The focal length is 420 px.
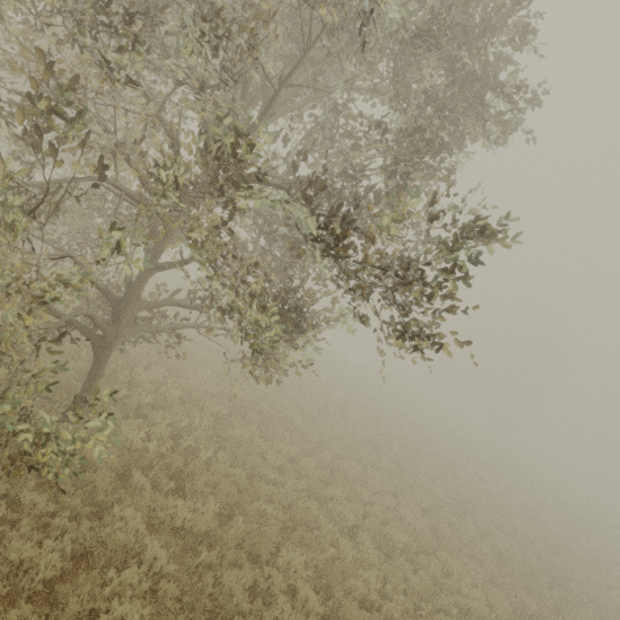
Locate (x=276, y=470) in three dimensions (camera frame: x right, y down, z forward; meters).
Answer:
(-0.94, 4.41, 11.96)

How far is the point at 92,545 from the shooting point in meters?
5.72

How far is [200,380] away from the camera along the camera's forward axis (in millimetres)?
13923

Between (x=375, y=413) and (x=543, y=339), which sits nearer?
(x=375, y=413)

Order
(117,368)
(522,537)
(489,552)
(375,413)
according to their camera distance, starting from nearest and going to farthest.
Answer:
1. (117,368)
2. (489,552)
3. (522,537)
4. (375,413)

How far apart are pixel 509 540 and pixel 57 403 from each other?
54.1 feet

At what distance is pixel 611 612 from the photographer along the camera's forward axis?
1504 cm

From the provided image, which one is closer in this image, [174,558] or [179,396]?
[174,558]

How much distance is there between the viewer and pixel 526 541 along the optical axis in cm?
1764

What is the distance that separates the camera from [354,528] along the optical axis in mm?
11372

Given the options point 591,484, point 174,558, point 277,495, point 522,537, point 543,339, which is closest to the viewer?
point 174,558

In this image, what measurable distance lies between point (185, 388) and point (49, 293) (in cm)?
898

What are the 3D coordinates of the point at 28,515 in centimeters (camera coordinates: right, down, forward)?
(-403, 292, 614)

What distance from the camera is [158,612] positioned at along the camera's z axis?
5983mm

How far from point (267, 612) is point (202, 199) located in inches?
251

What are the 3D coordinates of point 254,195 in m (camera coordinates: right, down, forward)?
(-0.56, -1.15, 4.10)

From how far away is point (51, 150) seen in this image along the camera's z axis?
14.4 ft

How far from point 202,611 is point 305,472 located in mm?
6006

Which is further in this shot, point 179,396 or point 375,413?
point 375,413
